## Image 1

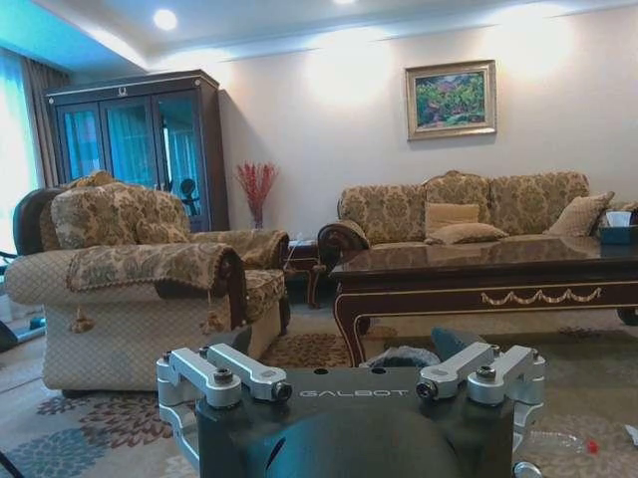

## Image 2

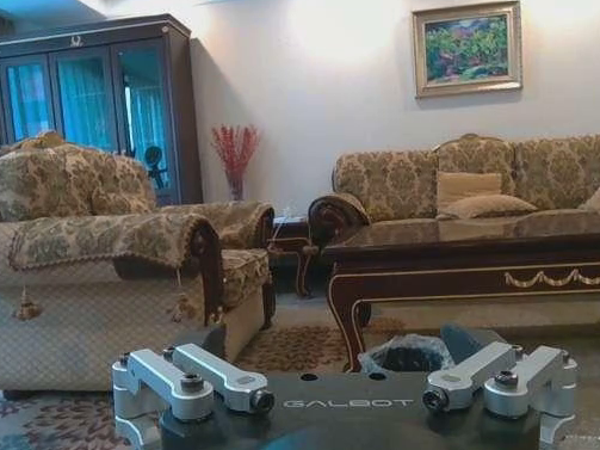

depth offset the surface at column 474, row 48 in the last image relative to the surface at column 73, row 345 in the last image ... 6.0 feet
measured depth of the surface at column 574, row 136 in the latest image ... 11.3 feet
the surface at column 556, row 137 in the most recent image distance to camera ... 11.4 feet
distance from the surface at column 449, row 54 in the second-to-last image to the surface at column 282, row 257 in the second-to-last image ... 8.2 feet
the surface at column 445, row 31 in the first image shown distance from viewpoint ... 11.5 feet
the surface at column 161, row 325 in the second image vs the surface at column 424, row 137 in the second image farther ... the surface at column 424, row 137 in the second image
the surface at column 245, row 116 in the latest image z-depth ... 12.6 feet
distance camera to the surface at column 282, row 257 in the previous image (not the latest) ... 8.1 feet
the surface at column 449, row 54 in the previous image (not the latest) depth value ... 11.6 feet
